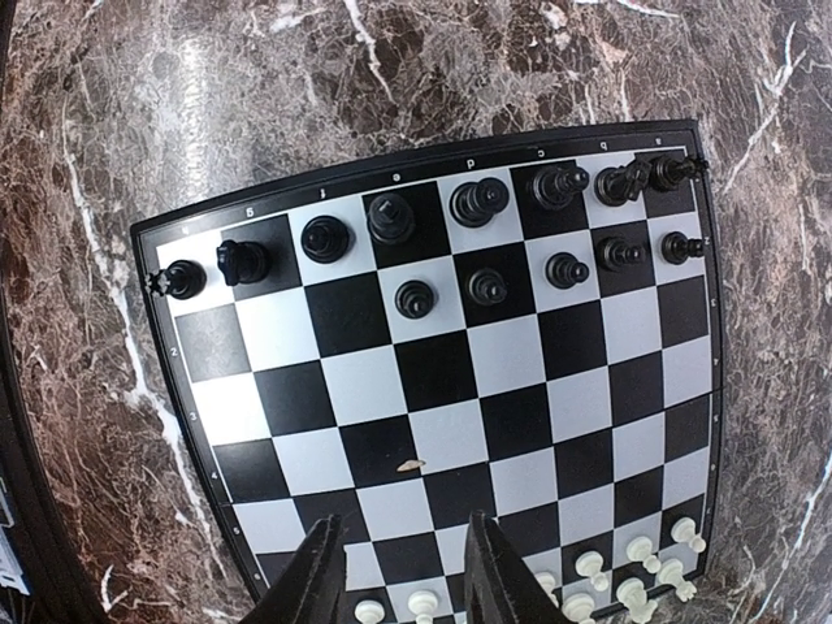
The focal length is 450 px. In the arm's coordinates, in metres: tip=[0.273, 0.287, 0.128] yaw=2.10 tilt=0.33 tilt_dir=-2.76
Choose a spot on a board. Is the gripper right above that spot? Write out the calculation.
Board: at (441, 363)
Where the gripper would land: (394, 406)
Error right in the picture ≈ 0.021 m
Error up in the picture ≈ 0.019 m
Picture right, in the arm's axes = (cos(yaw), sin(yaw)) = (cos(2.10), sin(2.10)) = (-0.505, 0.863)
Picture up, in the arm's axes = (-sin(yaw), cos(yaw)) = (-0.863, -0.505)
Move = error right × picture right + error up × picture up = 0.021 × (-0.505, 0.863) + 0.019 × (-0.863, -0.505) = (-0.027, 0.009) m
New position = tip + move = (0.273, 0.287) + (-0.027, 0.009) = (0.246, 0.296) m
Length of the move = √((-0.027)² + 0.009²) = 0.028 m
Lined up (within 0.02 m)? 0.028 ≥ 0.02, so no
